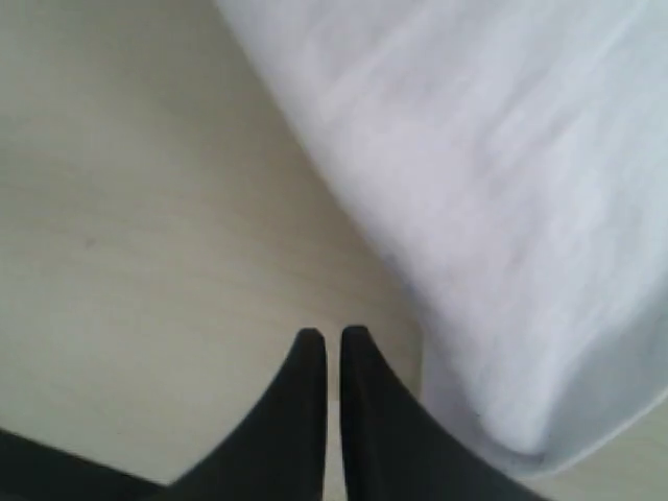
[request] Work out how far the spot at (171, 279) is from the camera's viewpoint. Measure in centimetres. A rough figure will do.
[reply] 15 cm.
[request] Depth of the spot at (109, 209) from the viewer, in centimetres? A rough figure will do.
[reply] 14 cm.
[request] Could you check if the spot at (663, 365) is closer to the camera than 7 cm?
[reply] No.
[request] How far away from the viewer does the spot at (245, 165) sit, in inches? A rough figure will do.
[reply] 5 in.
